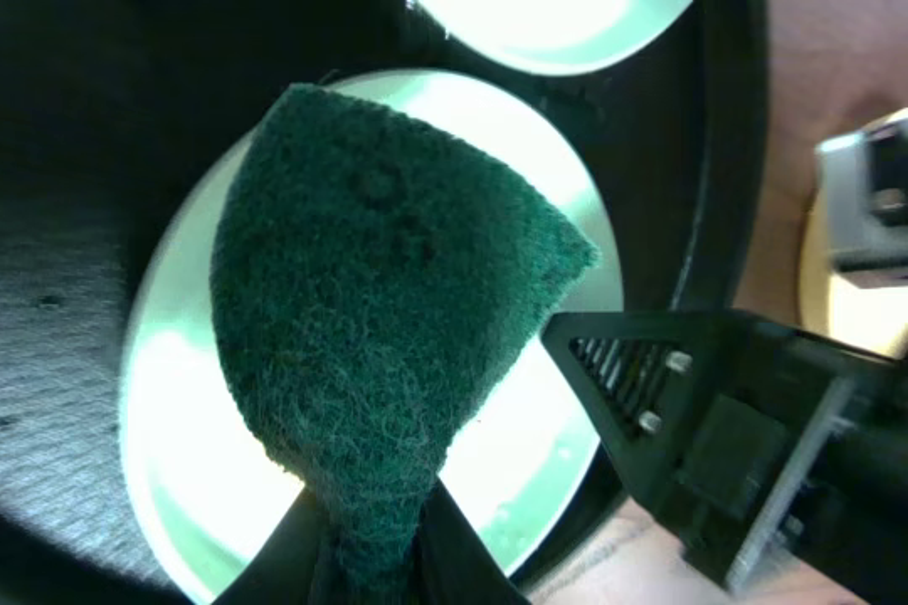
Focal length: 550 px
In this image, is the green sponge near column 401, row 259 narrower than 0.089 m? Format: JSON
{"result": true}
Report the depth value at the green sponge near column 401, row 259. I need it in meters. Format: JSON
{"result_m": 0.077}
